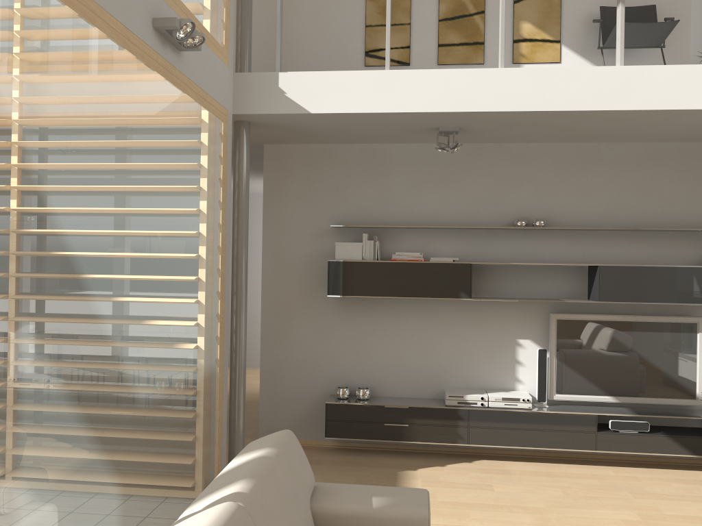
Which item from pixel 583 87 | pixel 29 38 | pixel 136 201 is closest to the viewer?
pixel 29 38

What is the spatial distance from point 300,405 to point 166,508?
2.17m

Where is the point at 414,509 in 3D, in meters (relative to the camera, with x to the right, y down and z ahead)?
(0.27, 1.07, 2.63)

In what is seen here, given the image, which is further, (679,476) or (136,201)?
(679,476)

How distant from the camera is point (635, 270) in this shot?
15.9 ft

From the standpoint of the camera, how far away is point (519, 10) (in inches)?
207

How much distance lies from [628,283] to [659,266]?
0.90 feet

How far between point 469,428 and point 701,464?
198 cm

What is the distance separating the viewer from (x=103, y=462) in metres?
2.67

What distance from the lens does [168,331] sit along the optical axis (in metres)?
3.35

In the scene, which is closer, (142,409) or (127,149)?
(127,149)

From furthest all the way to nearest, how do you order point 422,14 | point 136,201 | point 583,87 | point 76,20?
point 422,14, point 583,87, point 136,201, point 76,20

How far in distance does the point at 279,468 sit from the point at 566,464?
3.44m

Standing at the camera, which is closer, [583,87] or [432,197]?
[583,87]

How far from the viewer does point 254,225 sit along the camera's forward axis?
940cm

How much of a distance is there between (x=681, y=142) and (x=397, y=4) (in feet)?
8.85

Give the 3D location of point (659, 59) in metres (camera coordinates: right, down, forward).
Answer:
(2.60, -1.72, 5.13)

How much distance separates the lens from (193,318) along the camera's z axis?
3.71 meters

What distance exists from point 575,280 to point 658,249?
0.73 metres

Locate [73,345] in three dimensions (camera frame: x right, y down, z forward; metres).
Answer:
(-1.10, 0.33, 2.41)

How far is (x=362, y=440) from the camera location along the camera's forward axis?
17.7ft

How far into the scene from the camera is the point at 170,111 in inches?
131

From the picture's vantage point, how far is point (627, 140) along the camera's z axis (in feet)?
16.6
